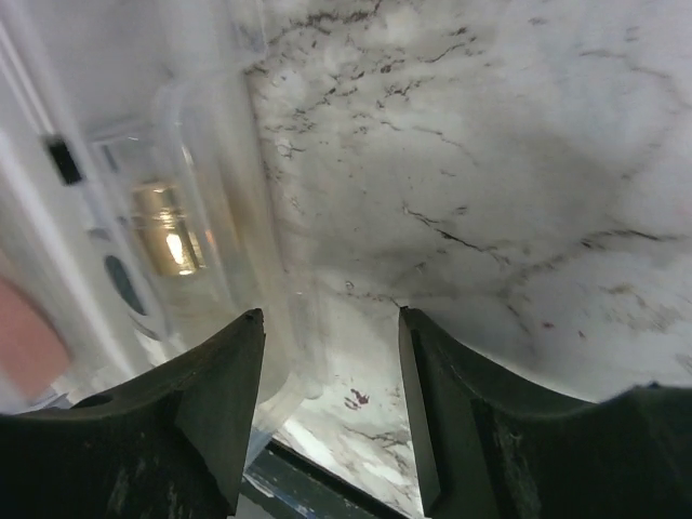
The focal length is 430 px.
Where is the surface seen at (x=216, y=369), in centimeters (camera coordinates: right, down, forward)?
(-3.0, 2.4, 9.5)

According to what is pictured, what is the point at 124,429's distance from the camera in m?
0.057

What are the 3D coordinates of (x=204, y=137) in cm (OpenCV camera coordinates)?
(-5.5, -4.8, 16.2)

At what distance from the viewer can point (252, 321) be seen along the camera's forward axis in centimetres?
13.1

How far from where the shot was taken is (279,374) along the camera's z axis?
0.223 meters

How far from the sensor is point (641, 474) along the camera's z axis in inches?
1.28

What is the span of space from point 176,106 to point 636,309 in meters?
0.168

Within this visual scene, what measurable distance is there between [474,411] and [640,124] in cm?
6.7

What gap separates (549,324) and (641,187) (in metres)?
0.046

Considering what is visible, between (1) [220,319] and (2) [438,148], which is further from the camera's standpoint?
(1) [220,319]

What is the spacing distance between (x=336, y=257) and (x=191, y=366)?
0.078 m

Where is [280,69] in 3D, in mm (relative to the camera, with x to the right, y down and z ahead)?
(-21, -59, 130)

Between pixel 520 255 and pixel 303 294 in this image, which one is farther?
pixel 303 294

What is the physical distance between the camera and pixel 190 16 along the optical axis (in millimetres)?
139

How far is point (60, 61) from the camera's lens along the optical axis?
0.197m

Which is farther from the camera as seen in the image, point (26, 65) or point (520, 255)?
point (26, 65)

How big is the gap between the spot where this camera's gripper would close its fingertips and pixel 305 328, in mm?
54

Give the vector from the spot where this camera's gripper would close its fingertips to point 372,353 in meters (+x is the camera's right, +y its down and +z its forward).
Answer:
(0.016, 0.019, 0.030)

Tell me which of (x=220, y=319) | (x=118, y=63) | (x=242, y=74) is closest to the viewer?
(x=242, y=74)

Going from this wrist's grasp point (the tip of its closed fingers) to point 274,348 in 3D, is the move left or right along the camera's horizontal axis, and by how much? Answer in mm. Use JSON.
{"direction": "left", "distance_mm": 32}

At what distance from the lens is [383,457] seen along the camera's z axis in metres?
0.222

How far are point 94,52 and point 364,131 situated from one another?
0.137 metres

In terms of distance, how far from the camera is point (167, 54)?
0.155 meters

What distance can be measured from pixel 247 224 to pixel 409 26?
10.2 centimetres

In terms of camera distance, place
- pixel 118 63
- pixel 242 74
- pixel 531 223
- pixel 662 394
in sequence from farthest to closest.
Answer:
pixel 118 63, pixel 242 74, pixel 531 223, pixel 662 394

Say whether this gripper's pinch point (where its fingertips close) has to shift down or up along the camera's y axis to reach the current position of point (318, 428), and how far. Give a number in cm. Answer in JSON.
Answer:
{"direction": "down", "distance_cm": 7.9}

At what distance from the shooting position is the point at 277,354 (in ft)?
0.700
